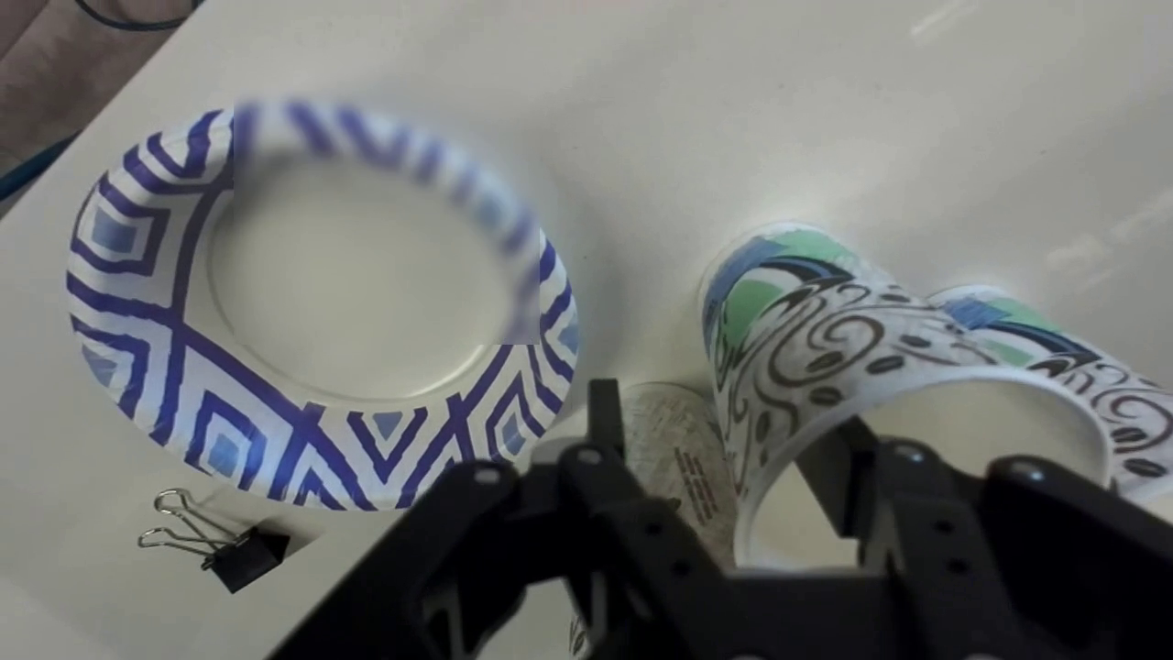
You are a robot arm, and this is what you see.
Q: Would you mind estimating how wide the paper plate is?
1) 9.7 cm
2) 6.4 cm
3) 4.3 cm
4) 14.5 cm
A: 4
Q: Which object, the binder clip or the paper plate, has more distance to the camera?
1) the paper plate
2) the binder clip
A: 2
